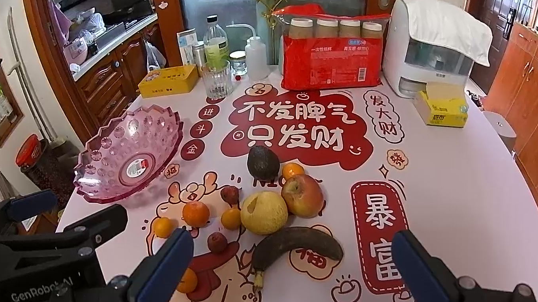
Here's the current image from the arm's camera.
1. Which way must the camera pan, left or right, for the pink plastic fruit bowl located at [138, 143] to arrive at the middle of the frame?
left
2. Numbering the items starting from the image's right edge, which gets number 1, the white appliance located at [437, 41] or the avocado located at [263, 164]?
the white appliance
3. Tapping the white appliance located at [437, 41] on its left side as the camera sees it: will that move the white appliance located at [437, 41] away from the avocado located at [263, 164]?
yes
